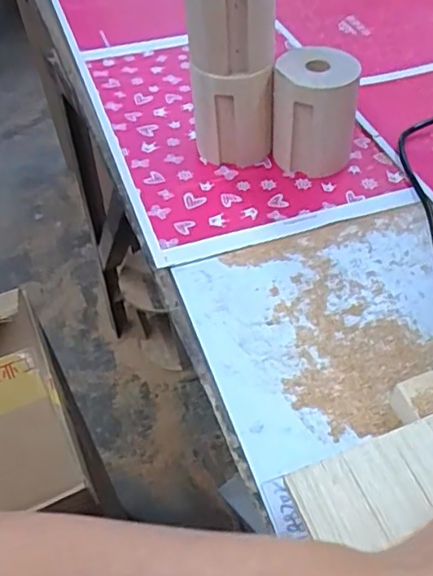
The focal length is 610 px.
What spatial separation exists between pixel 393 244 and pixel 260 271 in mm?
127

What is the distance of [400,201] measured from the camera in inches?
22.92

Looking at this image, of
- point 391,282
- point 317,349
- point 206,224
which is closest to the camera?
point 317,349

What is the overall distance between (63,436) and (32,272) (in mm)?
1082

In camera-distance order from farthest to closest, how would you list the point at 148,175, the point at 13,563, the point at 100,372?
the point at 100,372, the point at 148,175, the point at 13,563

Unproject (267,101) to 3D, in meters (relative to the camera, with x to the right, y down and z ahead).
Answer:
(0.049, -0.178, 0.581)

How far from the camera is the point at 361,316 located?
0.49 meters

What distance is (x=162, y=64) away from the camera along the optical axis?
795 mm

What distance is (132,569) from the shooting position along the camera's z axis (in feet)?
0.89

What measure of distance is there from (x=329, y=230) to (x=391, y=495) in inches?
10.56

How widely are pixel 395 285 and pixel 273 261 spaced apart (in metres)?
0.11

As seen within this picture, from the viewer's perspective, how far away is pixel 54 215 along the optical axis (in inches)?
65.86

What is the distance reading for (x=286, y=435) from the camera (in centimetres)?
41.6

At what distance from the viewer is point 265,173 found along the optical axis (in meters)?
0.62

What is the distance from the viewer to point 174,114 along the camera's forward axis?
701 mm

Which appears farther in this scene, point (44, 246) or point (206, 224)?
point (44, 246)

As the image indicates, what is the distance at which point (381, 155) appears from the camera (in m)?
0.63

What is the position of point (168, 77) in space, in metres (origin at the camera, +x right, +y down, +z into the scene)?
(-0.058, -0.264, 0.769)

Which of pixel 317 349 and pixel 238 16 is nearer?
pixel 317 349

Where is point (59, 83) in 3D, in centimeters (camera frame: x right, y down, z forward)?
(-24.1, -31.7, 96.4)

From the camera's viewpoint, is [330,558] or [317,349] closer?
[330,558]

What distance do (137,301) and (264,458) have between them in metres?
0.81

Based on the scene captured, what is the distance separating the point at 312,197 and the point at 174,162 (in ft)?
0.49
